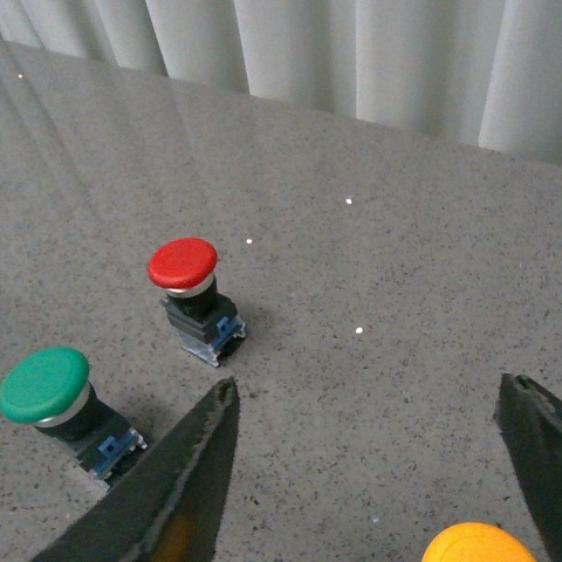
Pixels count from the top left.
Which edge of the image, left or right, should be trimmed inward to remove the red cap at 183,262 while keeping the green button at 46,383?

right

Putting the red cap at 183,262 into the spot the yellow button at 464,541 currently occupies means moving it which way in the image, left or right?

right

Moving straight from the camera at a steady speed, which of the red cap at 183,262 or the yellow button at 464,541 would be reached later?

the red cap

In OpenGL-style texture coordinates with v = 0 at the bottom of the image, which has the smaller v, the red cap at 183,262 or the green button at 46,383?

the green button

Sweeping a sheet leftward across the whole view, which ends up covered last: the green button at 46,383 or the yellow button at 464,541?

the green button

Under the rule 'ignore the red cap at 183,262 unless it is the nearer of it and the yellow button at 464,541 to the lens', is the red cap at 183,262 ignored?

yes

